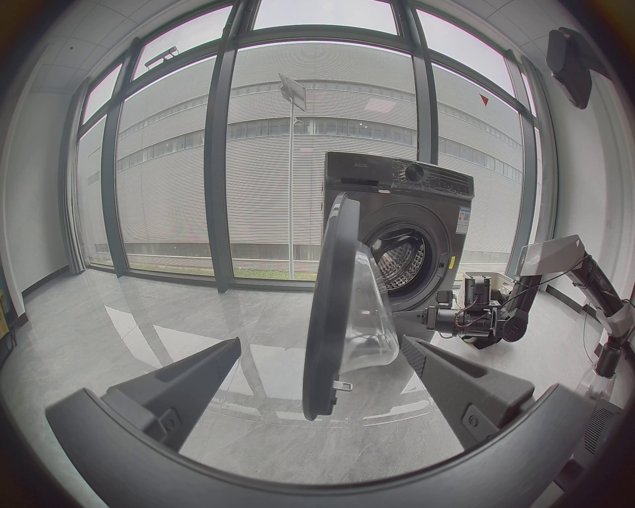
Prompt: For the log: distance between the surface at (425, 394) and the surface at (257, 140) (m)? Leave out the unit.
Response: 1.679

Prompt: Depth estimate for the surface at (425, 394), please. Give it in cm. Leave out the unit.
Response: 49.5

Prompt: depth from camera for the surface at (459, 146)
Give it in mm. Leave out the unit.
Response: 938

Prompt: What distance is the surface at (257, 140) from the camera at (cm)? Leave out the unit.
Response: 102.2

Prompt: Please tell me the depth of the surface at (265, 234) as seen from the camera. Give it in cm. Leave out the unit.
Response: 123.1

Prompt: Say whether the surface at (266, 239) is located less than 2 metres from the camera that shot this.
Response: yes

